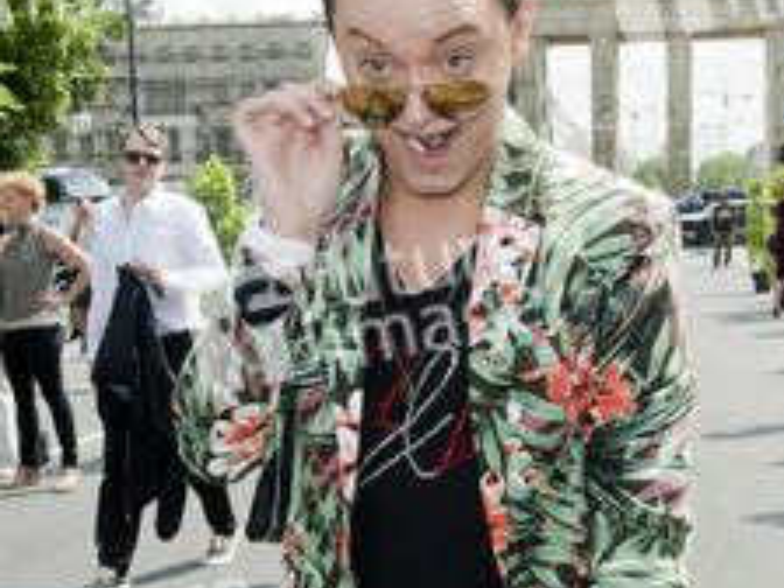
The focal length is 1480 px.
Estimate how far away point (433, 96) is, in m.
1.222
